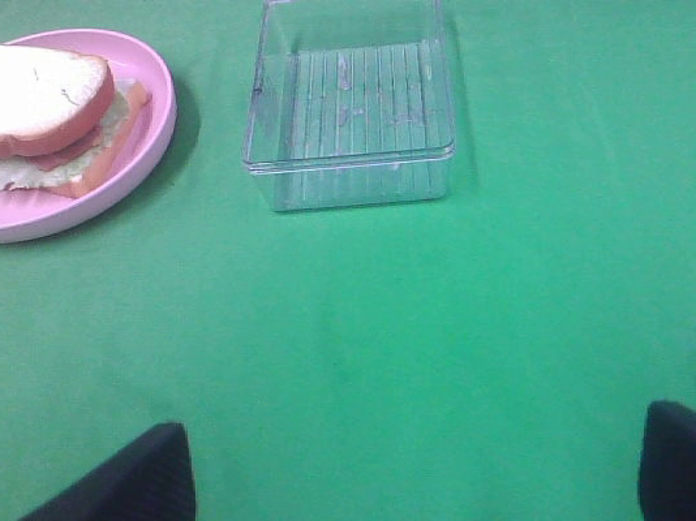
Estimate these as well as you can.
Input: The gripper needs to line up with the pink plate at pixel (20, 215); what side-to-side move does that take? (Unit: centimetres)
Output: left: 25.2
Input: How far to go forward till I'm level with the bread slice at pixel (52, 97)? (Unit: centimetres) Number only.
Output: 36.2
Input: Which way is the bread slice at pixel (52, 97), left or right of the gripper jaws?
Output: left
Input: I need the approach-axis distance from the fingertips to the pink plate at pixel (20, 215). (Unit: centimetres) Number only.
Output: 33.6
